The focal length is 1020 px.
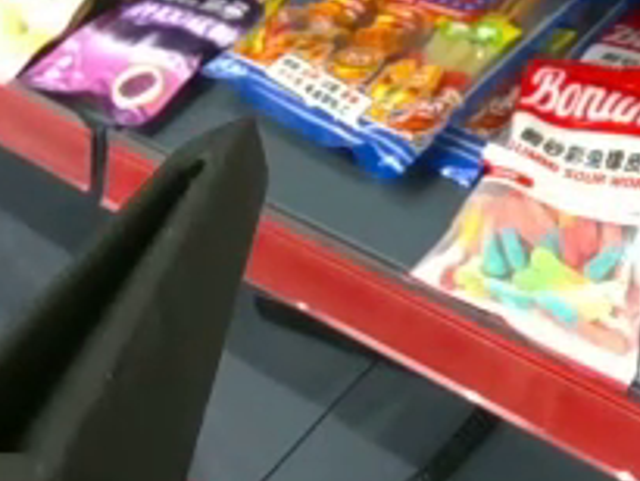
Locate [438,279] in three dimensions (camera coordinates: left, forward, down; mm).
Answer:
(-62, 523, 20)

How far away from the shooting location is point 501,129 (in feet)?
1.888

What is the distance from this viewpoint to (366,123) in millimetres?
575

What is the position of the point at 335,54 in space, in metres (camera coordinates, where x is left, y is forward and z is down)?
(-0.012, 0.619, -0.109)

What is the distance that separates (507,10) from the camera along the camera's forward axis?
0.621 meters

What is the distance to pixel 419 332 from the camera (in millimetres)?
534

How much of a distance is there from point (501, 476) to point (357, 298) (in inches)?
15.47

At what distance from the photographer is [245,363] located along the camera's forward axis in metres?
1.027

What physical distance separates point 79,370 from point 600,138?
454mm

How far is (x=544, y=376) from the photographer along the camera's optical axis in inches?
19.02

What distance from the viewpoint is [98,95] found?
26.54 inches

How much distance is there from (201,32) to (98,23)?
0.256ft

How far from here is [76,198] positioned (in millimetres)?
1219

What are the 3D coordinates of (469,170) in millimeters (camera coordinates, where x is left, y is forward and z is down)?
(-85, 570, -38)

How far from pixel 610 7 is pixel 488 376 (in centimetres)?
27.1

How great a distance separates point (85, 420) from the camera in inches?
3.54
